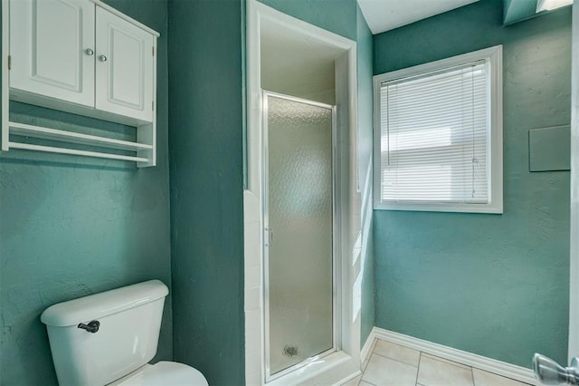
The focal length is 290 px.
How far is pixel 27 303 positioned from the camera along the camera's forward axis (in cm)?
122

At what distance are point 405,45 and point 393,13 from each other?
267 mm

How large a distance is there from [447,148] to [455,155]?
8cm

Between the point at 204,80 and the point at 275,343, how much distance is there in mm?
1586

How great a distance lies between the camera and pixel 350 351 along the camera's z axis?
1.88m

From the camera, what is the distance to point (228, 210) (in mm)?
1449

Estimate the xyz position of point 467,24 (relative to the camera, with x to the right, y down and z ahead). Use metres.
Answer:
(1.25, -1.18, 2.02)

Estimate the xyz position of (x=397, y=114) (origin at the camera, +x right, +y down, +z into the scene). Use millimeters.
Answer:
(866, -627, 2305)

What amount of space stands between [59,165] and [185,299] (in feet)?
3.05

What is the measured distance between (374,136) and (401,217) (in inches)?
27.3

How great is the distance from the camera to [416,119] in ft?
7.29

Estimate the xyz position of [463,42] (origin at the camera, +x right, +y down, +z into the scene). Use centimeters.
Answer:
(123, -107, 204)

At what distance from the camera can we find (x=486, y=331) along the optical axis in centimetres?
198

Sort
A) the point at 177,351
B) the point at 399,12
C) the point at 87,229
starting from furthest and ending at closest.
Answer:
1. the point at 399,12
2. the point at 177,351
3. the point at 87,229

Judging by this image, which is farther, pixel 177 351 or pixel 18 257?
pixel 177 351

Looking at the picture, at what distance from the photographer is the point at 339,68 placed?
190 cm

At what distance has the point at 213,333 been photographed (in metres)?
1.52

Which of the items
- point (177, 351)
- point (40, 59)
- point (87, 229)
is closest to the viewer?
point (40, 59)

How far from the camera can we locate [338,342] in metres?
1.93

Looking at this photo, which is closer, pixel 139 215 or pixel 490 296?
pixel 139 215

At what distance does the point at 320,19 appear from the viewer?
1.70 meters

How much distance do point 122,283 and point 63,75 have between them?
1011 mm
